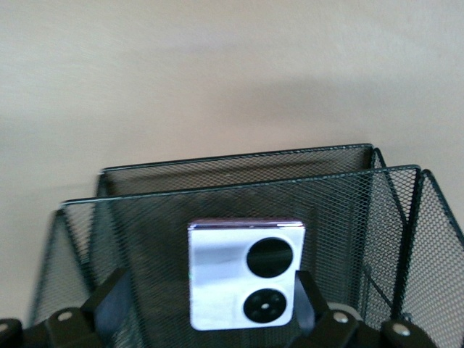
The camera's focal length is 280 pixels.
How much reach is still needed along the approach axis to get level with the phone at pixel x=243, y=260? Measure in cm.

2 centimetres

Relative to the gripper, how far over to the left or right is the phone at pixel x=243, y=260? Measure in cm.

2 centimetres right

